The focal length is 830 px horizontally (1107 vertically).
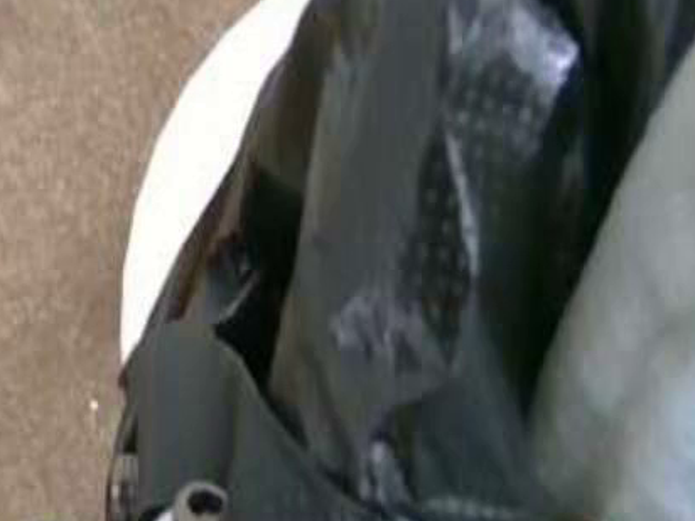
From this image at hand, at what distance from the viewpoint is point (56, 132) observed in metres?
0.53

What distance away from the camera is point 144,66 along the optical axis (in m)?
0.58

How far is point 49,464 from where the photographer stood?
441mm

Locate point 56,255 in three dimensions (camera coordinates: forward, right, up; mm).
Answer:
(495, -182, 3)

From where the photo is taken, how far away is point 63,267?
493 millimetres

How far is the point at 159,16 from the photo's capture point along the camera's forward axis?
60.5 cm

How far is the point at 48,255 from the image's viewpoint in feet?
1.61

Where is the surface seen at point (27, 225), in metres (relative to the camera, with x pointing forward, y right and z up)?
(0.494, -0.201, 0.017)

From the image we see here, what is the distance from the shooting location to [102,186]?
0.53 metres

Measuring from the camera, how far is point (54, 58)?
0.55 metres

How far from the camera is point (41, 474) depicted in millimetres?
436
